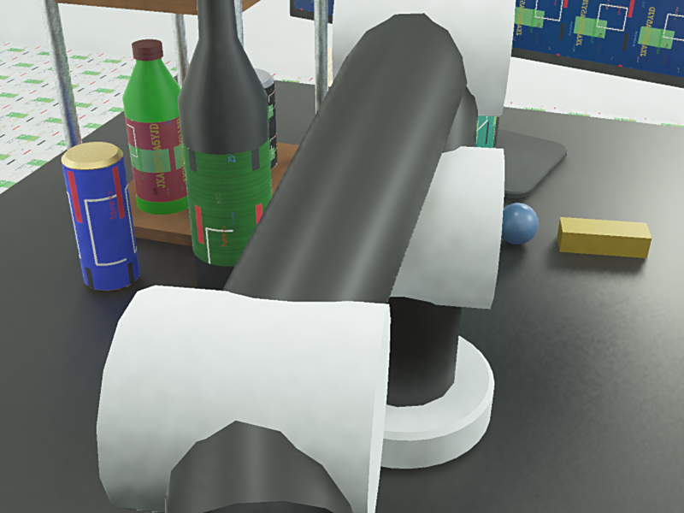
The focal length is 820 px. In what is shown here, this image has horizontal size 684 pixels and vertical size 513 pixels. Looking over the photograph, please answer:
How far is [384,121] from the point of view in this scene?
468mm

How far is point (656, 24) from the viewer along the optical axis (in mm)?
850

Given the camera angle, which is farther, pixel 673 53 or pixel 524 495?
pixel 673 53

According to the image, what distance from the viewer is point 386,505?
559 mm

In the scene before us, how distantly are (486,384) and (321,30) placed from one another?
50.5 centimetres

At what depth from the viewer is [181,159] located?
86.3 cm

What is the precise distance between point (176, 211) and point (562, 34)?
18.29 inches

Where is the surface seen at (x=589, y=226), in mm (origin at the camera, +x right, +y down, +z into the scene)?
(254, -31, 845)

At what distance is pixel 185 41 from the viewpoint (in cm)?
101.0

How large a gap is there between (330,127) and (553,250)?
1.461ft

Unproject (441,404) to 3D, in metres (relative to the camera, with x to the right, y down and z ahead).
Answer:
(0.072, 0.107, 0.595)

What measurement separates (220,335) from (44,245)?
55.6 centimetres

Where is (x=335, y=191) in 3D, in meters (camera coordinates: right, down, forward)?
(-0.003, -0.034, 0.431)

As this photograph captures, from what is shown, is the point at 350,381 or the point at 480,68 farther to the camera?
the point at 480,68

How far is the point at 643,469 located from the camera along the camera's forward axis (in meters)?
0.589

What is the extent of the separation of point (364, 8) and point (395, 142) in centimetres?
12.4

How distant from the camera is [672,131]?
3.672 ft

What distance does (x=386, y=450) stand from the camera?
57.6cm

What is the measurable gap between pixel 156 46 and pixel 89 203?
0.184 m

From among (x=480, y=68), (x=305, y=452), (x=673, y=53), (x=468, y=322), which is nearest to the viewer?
(x=305, y=452)

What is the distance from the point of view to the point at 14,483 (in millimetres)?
575

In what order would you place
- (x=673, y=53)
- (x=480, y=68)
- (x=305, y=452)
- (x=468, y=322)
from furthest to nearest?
(x=673, y=53)
(x=468, y=322)
(x=480, y=68)
(x=305, y=452)

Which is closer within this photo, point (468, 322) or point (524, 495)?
point (524, 495)
